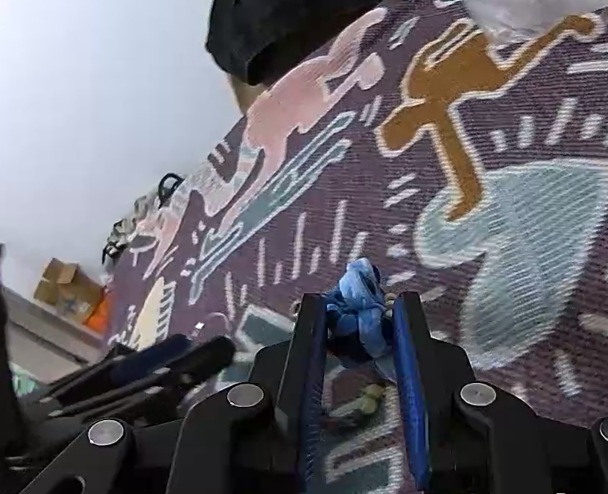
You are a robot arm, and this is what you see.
How far into the scene is the surface at (22, 304), counting from the camera?
a) 2.50 metres b) 0.91 metres c) 1.51 metres
Answer:
a)
How much farther from the camera is the surface at (366, 62) than the surface at (443, 295)?
a) 0.32 metres b) 0.20 metres
Answer:
b)
What's the depth to the surface at (273, 29)?
a) 0.60 metres b) 1.22 metres
Answer:
a)
